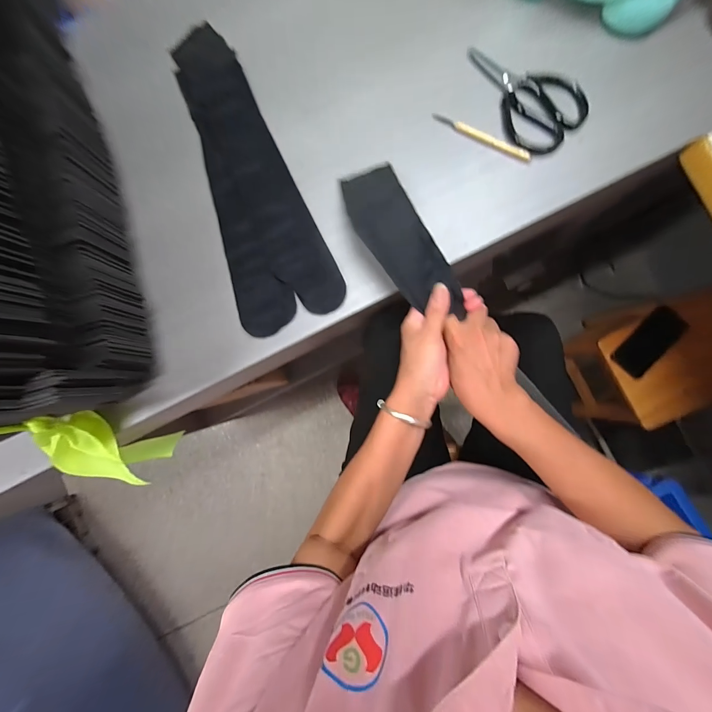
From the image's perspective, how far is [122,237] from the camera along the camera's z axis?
40.4 centimetres

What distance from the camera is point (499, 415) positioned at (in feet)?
1.068

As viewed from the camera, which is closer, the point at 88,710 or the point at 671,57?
the point at 671,57

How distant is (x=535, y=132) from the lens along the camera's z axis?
1.356 ft

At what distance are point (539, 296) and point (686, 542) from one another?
101.8 centimetres

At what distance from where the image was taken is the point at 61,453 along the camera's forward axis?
15.54 inches

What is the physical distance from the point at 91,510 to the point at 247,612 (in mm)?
1203

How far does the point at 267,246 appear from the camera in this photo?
425mm

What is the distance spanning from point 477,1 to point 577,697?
713 mm

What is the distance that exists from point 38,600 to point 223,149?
1.260m

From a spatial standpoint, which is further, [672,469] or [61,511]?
[61,511]

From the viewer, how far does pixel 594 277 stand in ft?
3.743

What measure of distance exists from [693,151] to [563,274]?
27.53 inches

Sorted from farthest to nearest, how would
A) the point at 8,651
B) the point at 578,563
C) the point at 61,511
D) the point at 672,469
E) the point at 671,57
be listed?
1. the point at 61,511
2. the point at 672,469
3. the point at 8,651
4. the point at 671,57
5. the point at 578,563

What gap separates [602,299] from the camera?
103.3 centimetres

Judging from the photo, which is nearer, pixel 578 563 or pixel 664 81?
pixel 578 563

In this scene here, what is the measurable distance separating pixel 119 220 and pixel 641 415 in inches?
40.07

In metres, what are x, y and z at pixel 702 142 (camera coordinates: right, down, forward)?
(0.454, -0.280, 0.403)

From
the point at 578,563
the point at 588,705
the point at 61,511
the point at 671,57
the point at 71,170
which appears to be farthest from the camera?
the point at 61,511

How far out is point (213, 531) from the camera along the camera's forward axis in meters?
1.099

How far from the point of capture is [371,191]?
0.393m

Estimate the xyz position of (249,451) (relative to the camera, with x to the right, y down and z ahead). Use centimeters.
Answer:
(-38.9, 35.0, 112.2)

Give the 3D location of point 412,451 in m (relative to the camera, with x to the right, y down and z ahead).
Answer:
(0.064, 0.110, 0.353)
